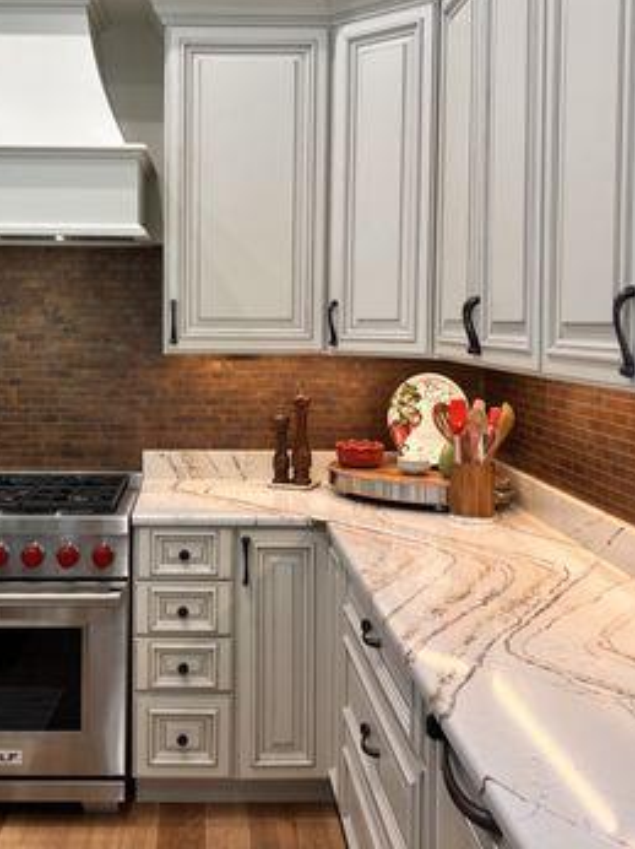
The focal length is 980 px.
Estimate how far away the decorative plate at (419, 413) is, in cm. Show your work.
Opposite edges: (439, 373), (404, 457)
True size ≈ 27.7 cm
Size in the image = sqrt((439 - 404)^2 + (457 - 373)^2) = 91 px
Distance = focal length * true size / size in the image = 980 * 27.7 / 91 = 298.3 cm
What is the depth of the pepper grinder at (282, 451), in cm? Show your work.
Opposite edges: (281, 412), (281, 483)
True size ≈ 23.3 cm
Size in the image = 483 - 412 = 71 px
Distance = focal length * true size / size in the image = 980 * 23.3 / 71 = 321.6 cm
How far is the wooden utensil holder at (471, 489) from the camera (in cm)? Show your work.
Opposite edges: (472, 462), (471, 517)
True size ≈ 15.3 cm
Size in the image = sqrt((472 - 471)^2 + (517 - 462)^2) = 55 px
Distance = focal length * true size / size in the image = 980 * 15.3 / 55 = 272.6 cm
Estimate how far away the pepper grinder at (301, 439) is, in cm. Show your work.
Opposite edges: (301, 393), (301, 485)
True size ≈ 29.8 cm
Size in the image = 485 - 393 = 92 px
Distance = focal length * true size / size in the image = 980 * 29.8 / 92 = 317.4 cm
